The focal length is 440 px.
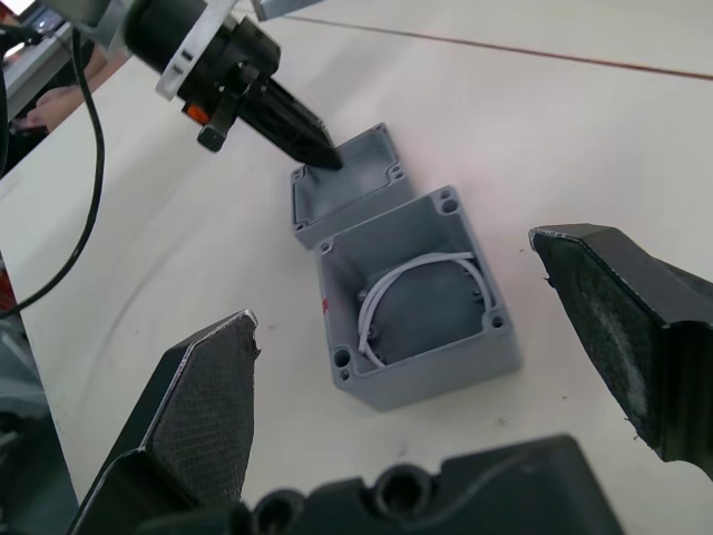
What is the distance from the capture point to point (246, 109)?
25.4 centimetres

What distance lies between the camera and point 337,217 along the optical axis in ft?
0.849

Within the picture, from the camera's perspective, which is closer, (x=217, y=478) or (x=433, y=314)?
(x=217, y=478)

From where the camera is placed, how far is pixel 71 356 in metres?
0.296

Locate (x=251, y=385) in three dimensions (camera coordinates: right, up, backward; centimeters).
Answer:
(-2.4, -2.7, -9.7)

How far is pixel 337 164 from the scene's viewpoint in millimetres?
288

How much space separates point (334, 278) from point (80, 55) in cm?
22.0

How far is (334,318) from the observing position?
0.620 ft

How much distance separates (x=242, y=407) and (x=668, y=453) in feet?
0.248

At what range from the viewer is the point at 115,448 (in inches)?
2.50

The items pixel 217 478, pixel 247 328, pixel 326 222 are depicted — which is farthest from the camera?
pixel 326 222

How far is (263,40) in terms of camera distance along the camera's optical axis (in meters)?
0.245

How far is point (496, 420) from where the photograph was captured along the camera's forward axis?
0.581ft

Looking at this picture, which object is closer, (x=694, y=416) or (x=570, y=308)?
(x=694, y=416)

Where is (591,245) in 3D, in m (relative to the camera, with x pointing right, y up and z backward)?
(0.041, 0.003, -0.077)

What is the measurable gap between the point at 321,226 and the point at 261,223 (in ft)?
0.168

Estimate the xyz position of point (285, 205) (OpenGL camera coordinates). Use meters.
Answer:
(-0.048, 0.039, -0.291)

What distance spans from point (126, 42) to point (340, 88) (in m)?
0.165

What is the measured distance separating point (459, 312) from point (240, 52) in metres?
0.182

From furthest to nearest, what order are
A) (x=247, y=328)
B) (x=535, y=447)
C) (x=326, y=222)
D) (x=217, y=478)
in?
(x=326, y=222) > (x=247, y=328) > (x=217, y=478) > (x=535, y=447)

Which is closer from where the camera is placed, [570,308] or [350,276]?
[570,308]

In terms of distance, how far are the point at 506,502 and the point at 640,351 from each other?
4.0 centimetres

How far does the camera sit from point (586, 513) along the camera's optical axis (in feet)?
0.128
